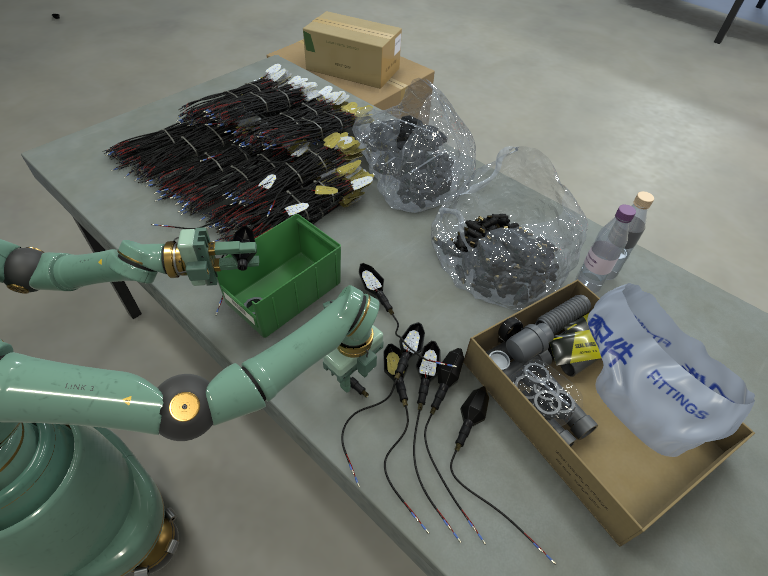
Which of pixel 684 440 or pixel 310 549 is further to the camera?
pixel 310 549

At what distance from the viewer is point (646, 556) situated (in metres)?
0.821

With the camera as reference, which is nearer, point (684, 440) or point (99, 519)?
point (684, 440)

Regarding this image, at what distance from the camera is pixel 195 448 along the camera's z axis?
168.1 centimetres

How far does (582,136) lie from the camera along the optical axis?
303.8 cm

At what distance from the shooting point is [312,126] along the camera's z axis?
1481 mm

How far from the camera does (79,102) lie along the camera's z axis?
3061 mm

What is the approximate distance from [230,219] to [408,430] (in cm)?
66.9

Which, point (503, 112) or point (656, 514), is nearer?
point (656, 514)

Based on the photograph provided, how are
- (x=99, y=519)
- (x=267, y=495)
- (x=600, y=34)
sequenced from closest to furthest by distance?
(x=99, y=519)
(x=267, y=495)
(x=600, y=34)

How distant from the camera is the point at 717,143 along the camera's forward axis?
3.048m

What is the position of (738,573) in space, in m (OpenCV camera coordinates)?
(0.578, 0.465, 0.810)

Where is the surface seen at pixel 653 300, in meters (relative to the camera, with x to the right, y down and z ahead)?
(0.503, 0.023, 0.927)

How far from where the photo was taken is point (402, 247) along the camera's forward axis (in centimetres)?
126.9

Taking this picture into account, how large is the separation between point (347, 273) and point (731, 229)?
7.531 ft

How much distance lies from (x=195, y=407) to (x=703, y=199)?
289.3cm

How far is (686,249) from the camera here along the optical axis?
2.418 meters

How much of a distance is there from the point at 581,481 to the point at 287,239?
788mm

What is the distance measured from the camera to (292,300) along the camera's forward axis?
1.064 metres

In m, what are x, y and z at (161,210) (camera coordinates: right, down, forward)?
(-0.593, -0.206, 1.324)

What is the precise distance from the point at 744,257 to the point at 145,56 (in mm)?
3871

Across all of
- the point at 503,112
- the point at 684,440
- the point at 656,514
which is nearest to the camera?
the point at 656,514

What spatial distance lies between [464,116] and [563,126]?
0.618 meters
